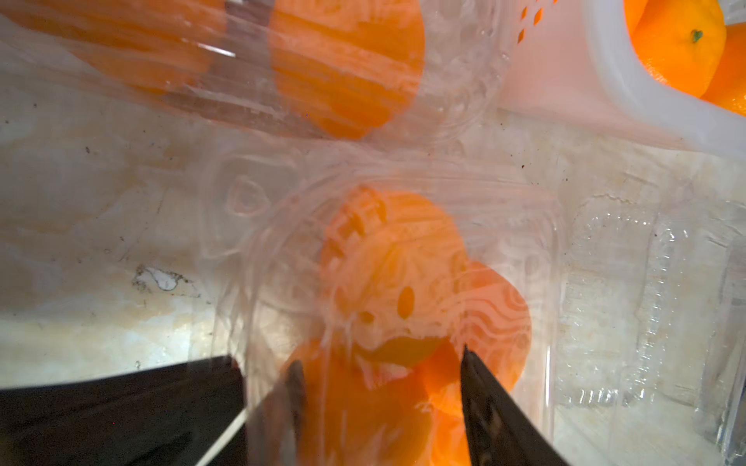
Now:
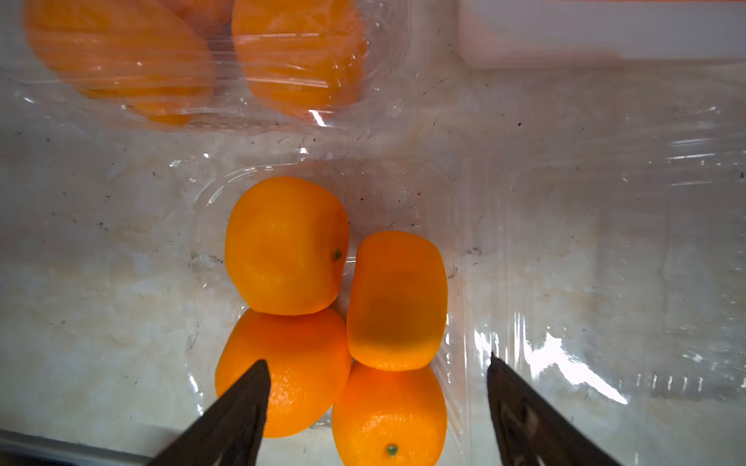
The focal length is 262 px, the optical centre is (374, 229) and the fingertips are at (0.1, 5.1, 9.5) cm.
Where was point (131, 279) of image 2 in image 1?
[27, 300]
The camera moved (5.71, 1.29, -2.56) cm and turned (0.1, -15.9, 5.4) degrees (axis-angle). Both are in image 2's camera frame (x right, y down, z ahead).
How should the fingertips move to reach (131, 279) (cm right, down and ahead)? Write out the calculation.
In image 1: (27, 300)
Lens distortion: small
Without the rotation = (27, 300) rotated by (-0.1, 15.9, -5.4) degrees = (182, 305)
Shift in x = 182 - 131 = 51 px
Pixels from centre = 182 - 374 = -192 px
Depth = (focal length * move right - pixels from centre * move ahead) / shift = (262 * 5.71 - (-192) * (-2.56)) / 51 = (1496.02 - 491.52) / 51 = 1004.5 / 51 = 19.7 cm
Right of the camera: about -18.4 cm
Down from the camera: about 3.5 cm
From the fingertips = (right, down, depth) - fingertips = (-18.4, 3.5, 19.7) - (0.1, 5.1, 9.5) = (-18.5, -1.6, 10.2) cm
Would closing now pinch that exact spot? no
